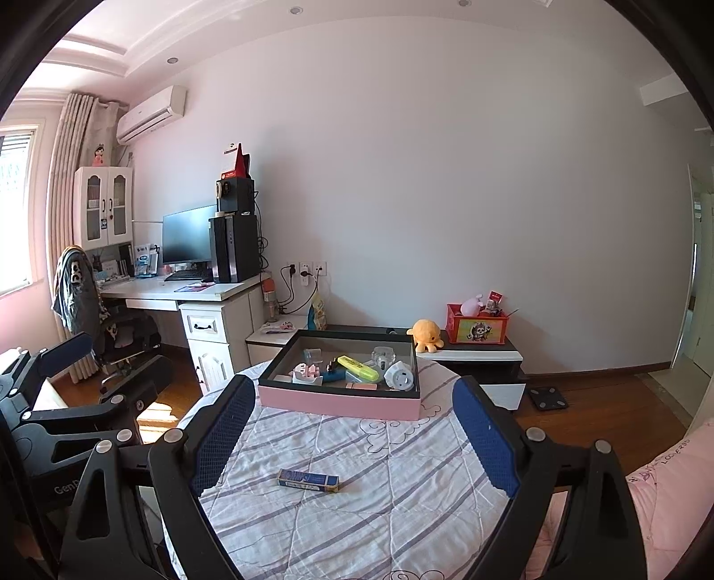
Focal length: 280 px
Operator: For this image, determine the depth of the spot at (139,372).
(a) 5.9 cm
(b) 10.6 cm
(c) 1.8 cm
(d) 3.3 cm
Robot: b
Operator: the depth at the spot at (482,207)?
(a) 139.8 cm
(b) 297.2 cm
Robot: a
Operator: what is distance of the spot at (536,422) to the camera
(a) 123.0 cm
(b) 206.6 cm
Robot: a
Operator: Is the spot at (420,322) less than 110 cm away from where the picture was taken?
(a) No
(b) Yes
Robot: a
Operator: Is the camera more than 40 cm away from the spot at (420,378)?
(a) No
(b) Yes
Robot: b
